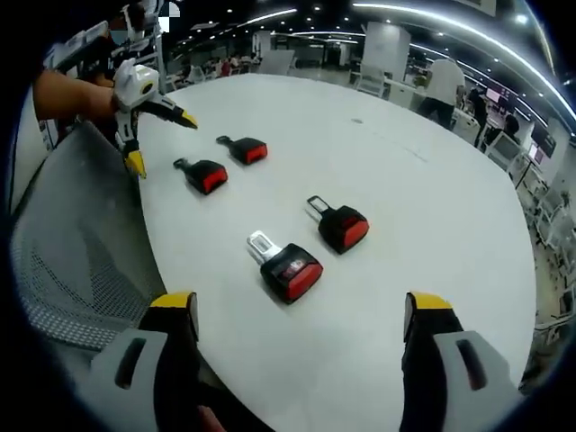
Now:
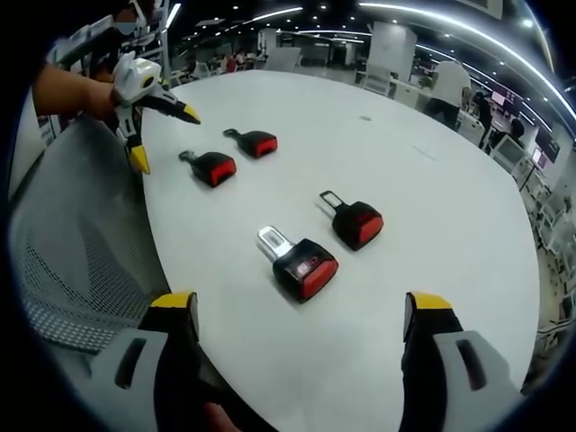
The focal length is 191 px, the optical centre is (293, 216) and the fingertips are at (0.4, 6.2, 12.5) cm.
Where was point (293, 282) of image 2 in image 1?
[279, 285]
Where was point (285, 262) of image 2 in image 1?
[272, 266]
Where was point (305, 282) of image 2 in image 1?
[290, 284]
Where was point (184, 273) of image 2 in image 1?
[180, 276]
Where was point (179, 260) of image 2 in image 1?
[175, 264]
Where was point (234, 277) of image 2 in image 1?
[226, 281]
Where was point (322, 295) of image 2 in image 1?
[308, 297]
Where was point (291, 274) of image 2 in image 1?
[277, 277]
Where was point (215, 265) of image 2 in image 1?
[209, 270]
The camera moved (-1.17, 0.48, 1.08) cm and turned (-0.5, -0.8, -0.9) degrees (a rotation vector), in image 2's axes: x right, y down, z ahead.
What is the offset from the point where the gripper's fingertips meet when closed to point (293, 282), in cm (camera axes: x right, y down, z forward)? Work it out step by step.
Match in image 1: (279, 285)
Lens distortion: too large to triangulate
Depth by eye ≈ 16.7 cm
Right of the camera ≈ 0.1 cm
Down from the camera ≈ 6.0 cm
Offset = (right, down, depth) − fingertips = (0.1, 6.0, 16.7) − (0.4, 6.2, 12.5) = (-0.3, -0.2, 4.2) cm
Between the fingers? no
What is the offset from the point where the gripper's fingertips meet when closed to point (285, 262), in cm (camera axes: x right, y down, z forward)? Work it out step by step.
Match in image 1: (272, 266)
Lens distortion: small
Without the rotation = (272, 266) rotated by (0.5, 0.8, 0.9) degrees = (274, 264)
Shift in x = 274 − 285 = -11 px
Pixels from centre = 274 − 293 = -19 px
Depth = (focal length × move right − pixels from centre × move ahead) ÷ shift = (191 × (-1.17) − (-19) × 1.08) ÷ (-11) = (-223.47 − (-20.52)) ÷ (-11) = -202.95 ÷ (-11) = 18.4 cm
Right of the camera ≈ -0.7 cm
Down from the camera ≈ 4.6 cm
Offset = (right, down, depth) − fingertips = (-0.7, 4.6, 18.4) − (0.4, 6.2, 12.5) = (-1.1, -1.6, 5.9) cm
Between the fingers? no
